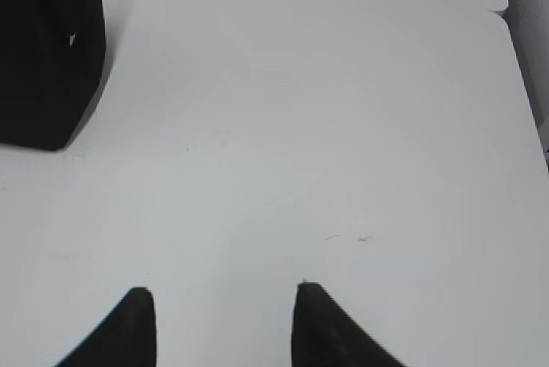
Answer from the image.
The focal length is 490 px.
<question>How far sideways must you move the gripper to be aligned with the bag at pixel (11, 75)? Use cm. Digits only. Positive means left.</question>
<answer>+15.5</answer>
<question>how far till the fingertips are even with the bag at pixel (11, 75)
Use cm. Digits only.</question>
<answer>28.4</answer>
